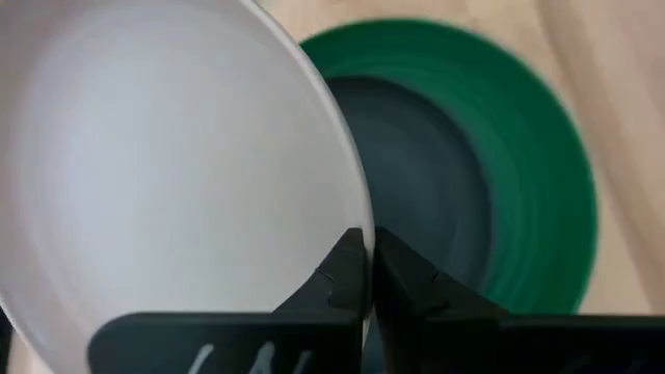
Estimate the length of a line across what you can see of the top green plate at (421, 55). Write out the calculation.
Actual size ≈ 19.4 cm
Edges: (390, 20), (586, 285)
Size in pixels = √((586 − 390)² + (285 − 20)²) = 330 px
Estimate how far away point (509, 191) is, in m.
0.204
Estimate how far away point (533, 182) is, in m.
0.198
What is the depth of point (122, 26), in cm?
12.0
